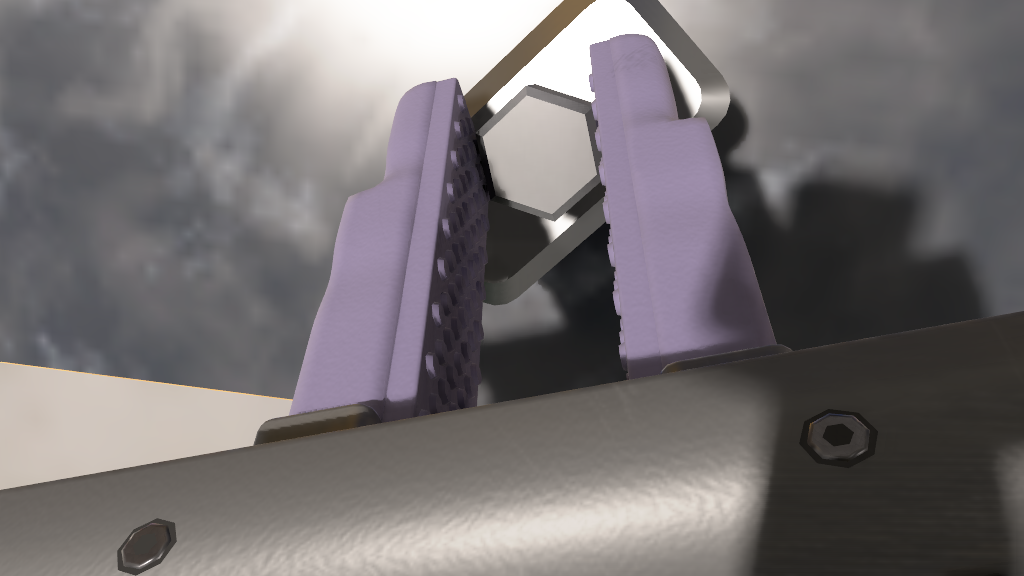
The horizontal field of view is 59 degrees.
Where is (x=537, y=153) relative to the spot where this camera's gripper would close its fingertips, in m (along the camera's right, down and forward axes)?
(0.000, 0.008, -0.008)

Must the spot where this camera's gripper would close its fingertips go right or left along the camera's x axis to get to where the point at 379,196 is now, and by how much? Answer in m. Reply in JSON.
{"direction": "left", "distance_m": 0.022}

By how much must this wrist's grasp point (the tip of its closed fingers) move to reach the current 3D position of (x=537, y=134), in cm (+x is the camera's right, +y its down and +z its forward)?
(0.0, 0.5, -0.8)

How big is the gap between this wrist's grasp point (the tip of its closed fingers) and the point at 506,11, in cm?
5.8

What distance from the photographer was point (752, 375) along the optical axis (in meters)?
0.065

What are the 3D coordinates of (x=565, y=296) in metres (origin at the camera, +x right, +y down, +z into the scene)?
(0.013, 0.002, 0.211)

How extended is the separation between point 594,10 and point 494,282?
5.1 centimetres

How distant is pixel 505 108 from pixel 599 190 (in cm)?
2.6

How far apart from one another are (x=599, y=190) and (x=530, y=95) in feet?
0.085

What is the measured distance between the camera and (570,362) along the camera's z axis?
215 mm

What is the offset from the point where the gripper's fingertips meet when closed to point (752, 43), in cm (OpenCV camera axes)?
(4.7, -2.3, 4.3)

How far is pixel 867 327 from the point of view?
20.4 cm

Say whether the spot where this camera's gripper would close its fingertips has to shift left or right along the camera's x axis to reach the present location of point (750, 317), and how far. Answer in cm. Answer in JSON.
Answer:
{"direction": "right", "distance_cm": 1.9}

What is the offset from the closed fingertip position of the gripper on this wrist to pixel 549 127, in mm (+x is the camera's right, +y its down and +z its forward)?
(2, 4, -9)

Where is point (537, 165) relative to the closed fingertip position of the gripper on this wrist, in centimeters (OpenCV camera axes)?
(0.0, 1.0, -0.7)

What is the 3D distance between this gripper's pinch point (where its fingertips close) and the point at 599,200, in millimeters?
20

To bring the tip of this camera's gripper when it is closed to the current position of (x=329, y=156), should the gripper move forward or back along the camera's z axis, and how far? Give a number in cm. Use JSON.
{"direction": "forward", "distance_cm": 6.1}

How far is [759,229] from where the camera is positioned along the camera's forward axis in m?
0.202

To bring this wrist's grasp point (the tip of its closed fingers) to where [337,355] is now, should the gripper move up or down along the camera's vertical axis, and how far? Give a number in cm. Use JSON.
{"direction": "down", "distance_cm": 3.7}

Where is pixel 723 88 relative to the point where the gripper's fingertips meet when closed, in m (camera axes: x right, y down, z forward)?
(0.032, -0.005, 0.006)
